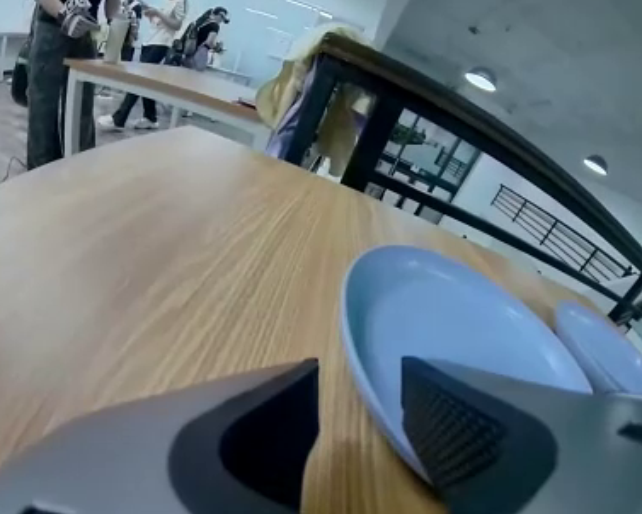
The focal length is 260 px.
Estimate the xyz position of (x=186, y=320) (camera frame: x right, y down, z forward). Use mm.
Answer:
(-76, 36, 138)

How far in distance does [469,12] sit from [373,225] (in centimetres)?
459.6

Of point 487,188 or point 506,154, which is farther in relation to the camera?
point 487,188

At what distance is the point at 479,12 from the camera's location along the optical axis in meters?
2.31

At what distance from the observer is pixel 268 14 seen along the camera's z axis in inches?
129.15

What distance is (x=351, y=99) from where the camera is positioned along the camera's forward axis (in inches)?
20.05

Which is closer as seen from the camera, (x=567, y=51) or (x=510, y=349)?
(x=510, y=349)

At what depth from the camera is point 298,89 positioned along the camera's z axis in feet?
1.60

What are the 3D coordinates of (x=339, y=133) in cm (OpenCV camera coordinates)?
(4.1, -30.6, 59.1)

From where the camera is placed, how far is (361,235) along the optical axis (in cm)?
31.0

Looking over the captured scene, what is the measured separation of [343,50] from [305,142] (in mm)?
203

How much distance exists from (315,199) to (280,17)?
498.0 centimetres

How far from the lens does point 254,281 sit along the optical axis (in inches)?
7.22

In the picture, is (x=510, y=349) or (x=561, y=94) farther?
(x=561, y=94)

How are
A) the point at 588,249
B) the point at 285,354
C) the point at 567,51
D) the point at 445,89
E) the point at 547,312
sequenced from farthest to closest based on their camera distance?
the point at 588,249, the point at 567,51, the point at 445,89, the point at 547,312, the point at 285,354

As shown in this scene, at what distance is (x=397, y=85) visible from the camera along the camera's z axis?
429 mm

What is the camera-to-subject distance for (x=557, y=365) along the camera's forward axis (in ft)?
0.59

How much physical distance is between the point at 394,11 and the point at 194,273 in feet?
11.12

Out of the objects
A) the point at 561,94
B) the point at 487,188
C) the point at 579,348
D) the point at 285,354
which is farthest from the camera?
the point at 487,188

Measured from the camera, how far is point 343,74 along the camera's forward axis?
1.423ft

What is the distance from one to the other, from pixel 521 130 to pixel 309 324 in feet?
23.93

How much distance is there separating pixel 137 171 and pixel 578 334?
64.1cm

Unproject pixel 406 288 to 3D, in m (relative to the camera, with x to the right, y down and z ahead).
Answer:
(0.079, 0.030, 0.231)
